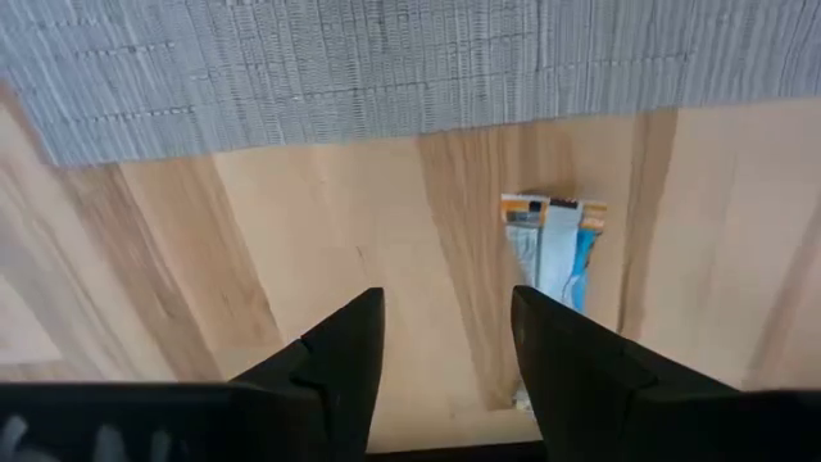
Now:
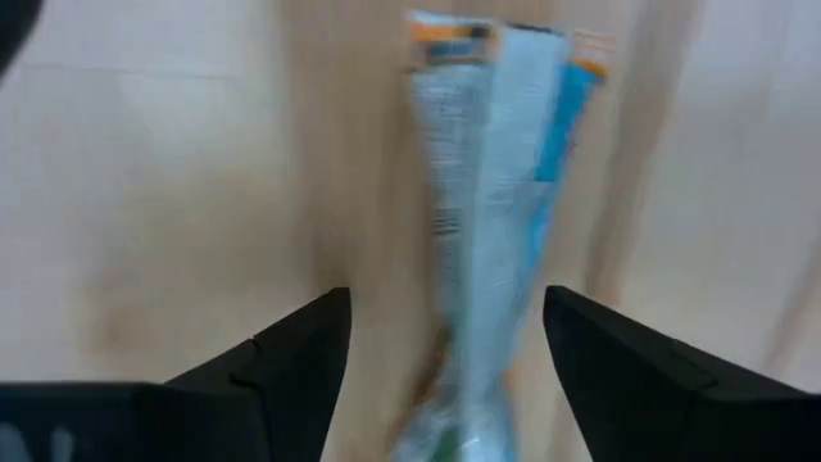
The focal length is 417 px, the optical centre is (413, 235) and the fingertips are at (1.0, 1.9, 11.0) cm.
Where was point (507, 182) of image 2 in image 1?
[556, 278]
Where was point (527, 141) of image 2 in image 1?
[564, 260]
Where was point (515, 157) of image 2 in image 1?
[558, 267]
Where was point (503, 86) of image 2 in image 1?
[547, 234]
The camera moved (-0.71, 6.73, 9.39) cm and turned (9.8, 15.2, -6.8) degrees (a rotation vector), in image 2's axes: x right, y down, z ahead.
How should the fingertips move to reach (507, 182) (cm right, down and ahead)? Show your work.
Same point in image 1: (556, 278)
Lens distortion: small
Corrected for the turn = (556, 278) rotated by (-9.8, -15.2, 6.8) degrees = (433, 358)
Parallax in y = 358 - 182 = 176 px
Pixels from centre = 358 - 235 = 123 px
Depth = (focal length * move down - pixels from centre * move ahead) / parallax = (417 * 6.73 - 123 * 9.39) / 176 = (2806.41 - 1154.97) / 176 = 1651.44 / 176 = 9.4 cm
Right of the camera = (x - centre x) * depth / focal length = (507 - 413) * 9.4 / 417 = 2.1 cm
Down from the camera = (y - centre y) * depth / focal length = (182 - 235) * 9.4 / 417 = -1.2 cm
Offset = (right, down, depth) - fingertips = (2.1, -1.2, 9.4) - (1.0, 1.9, 11.0) = (1.1, -3.1, -1.6) cm
Would closing now pinch that exact spot? no
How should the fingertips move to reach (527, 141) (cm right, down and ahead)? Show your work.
Same point in image 1: (564, 260)
Lens distortion: small
Corrected for the turn = (564, 260) rotated by (-9.8, -15.2, 6.8) degrees = (442, 341)
Parallax in y = 341 - 141 = 200 px
Pixels from centre = 341 - 235 = 106 px
Depth = (focal length * move down - pixels from centre * move ahead) / parallax = (417 * 6.73 - 106 * 9.39) / 200 = (2806.41 - 995.34) / 200 = 1811.07 / 200 = 9.1 cm
Right of the camera = (x - centre x) * depth / focal length = (527 - 413) * 9.1 / 417 = 2.5 cm
Down from the camera = (y - centre y) * depth / focal length = (141 - 235) * 9.1 / 417 = -2.1 cm
Offset = (right, down, depth) - fingertips = (2.5, -2.1, 9.1) - (1.0, 1.9, 11.0) = (1.5, -4.0, -1.9) cm
Would closing now pinch that exact spot? no
